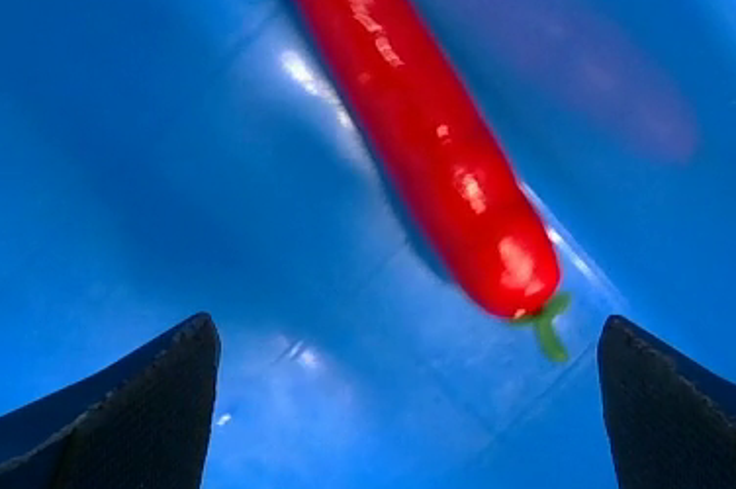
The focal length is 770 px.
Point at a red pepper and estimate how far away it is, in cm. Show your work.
Position in the image: (435, 147)
Edges: (353, 110), (443, 56)
Apparent span = √((443 - 353)² + (110 - 56)²) = 105 px
True span ≈ 2.9 cm
Distance from the camera = focal length · true span / apparent span = 770 · 2.9 / 105 = 21.3 cm
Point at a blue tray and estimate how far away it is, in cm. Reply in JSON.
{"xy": [67, 135], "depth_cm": 20.6}
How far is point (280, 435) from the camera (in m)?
0.24
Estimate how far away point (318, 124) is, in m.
0.22
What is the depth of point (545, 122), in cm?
20.6
